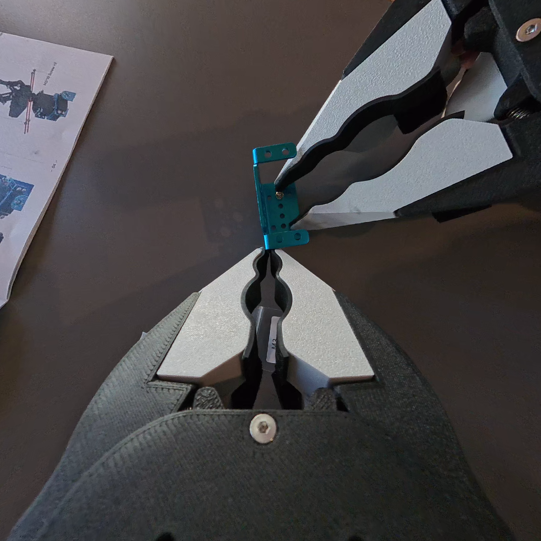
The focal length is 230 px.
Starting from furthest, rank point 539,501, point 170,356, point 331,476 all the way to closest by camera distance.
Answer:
point 539,501, point 170,356, point 331,476

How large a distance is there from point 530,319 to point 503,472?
0.305 feet

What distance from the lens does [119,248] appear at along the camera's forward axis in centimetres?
16.6

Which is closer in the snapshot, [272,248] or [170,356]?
[170,356]

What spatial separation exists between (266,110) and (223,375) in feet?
0.62

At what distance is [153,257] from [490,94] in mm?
197

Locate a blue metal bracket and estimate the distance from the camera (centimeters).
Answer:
[276, 204], 15.6 centimeters

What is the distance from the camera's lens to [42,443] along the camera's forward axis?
0.15 m

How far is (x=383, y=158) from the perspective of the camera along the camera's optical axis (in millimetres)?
166

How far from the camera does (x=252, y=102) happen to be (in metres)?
0.18

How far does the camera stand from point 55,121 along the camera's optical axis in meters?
0.18

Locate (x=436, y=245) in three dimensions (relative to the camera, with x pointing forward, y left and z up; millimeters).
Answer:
(155, -114, 17)

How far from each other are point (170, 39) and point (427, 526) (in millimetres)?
301

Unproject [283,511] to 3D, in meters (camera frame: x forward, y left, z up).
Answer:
(0.040, -0.002, -0.042)

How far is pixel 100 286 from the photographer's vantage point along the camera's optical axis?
162 mm

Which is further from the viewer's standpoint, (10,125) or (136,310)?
(10,125)

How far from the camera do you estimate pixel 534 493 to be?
0.13 meters

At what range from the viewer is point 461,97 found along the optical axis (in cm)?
9.9
